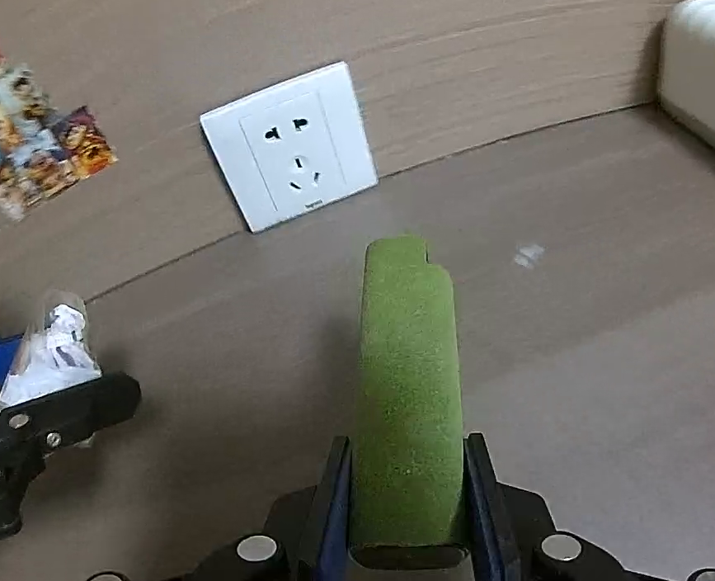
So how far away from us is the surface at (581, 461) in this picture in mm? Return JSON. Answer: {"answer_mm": 165}
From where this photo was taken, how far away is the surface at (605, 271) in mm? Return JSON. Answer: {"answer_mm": 223}
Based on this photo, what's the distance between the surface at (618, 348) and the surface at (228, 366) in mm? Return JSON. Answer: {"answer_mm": 182}
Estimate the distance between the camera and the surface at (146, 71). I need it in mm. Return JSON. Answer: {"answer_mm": 237}
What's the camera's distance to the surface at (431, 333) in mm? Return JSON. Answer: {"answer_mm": 125}
